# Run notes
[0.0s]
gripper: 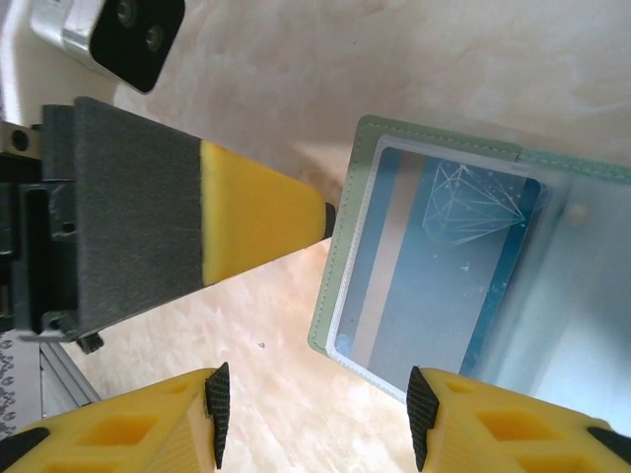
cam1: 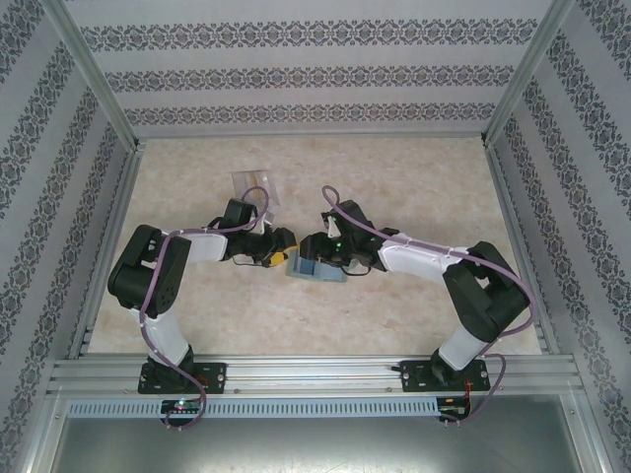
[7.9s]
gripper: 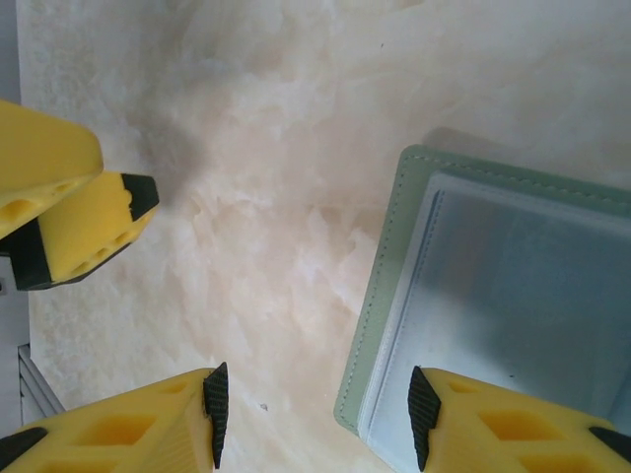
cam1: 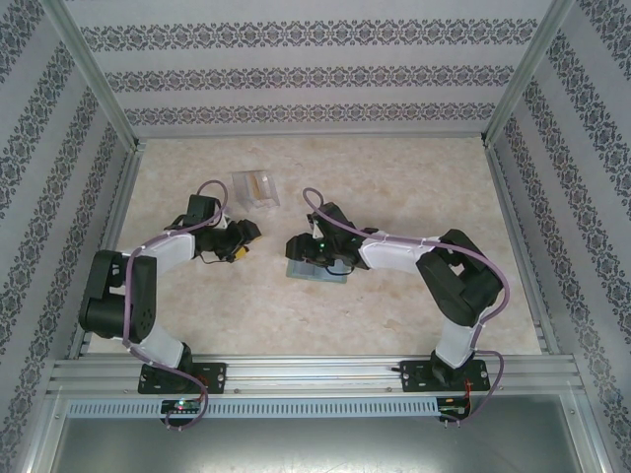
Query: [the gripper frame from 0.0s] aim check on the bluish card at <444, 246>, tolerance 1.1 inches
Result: No.
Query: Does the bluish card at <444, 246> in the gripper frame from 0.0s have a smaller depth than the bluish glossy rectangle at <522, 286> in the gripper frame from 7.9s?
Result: No.
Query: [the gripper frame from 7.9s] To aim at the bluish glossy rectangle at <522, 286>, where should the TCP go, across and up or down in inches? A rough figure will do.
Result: Right by 2 inches, then up by 1 inch.
